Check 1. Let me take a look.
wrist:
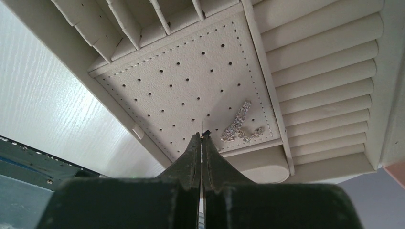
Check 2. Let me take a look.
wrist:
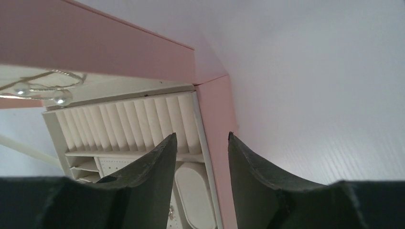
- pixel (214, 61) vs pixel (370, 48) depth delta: 6.1cm
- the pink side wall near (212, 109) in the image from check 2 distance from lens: 18.5cm
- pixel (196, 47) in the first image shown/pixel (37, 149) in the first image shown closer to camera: pixel (196, 47) in the first image shown
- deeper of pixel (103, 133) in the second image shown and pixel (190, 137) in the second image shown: pixel (103, 133) in the second image shown
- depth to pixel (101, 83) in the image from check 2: 20.0cm
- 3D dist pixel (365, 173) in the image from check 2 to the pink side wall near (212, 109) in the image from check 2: 16.5cm
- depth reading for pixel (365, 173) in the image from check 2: 20.1cm
